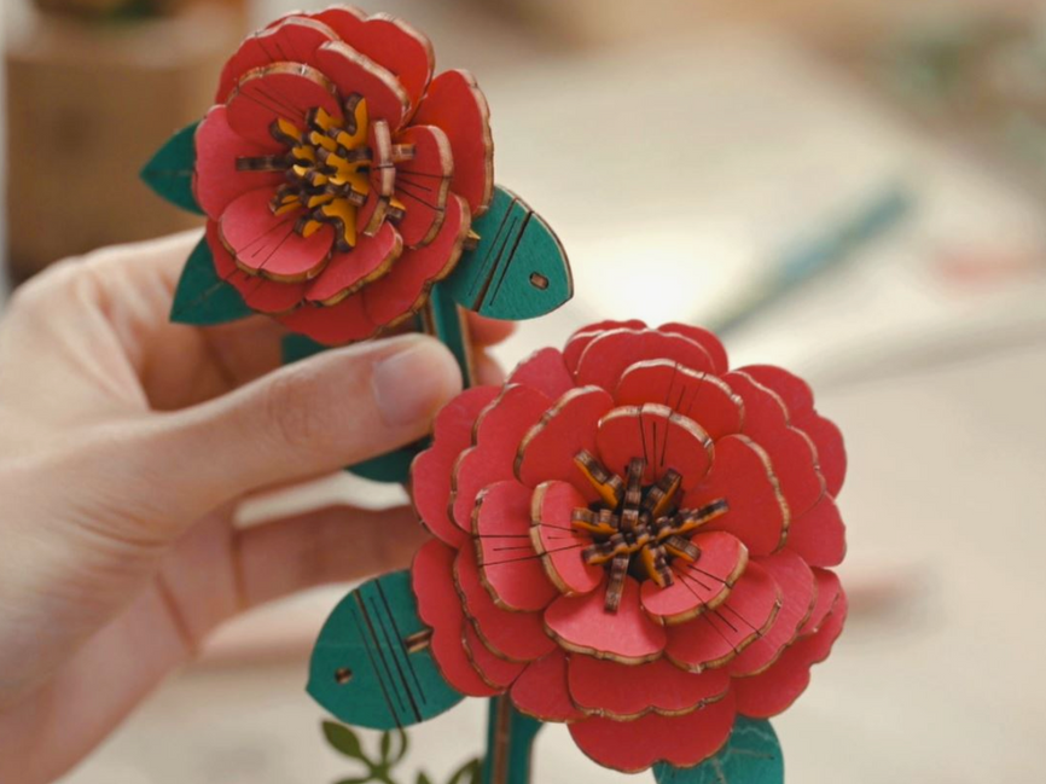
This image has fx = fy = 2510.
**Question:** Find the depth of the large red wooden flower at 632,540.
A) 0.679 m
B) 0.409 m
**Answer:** B)

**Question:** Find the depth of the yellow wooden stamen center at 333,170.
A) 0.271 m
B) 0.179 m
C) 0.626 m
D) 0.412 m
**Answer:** D)

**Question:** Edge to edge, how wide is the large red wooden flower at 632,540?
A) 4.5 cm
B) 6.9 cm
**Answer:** B)

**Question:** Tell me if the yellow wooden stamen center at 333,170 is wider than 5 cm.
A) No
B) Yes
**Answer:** A)

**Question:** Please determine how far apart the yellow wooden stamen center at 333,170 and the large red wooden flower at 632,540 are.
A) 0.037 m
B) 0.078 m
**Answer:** B)

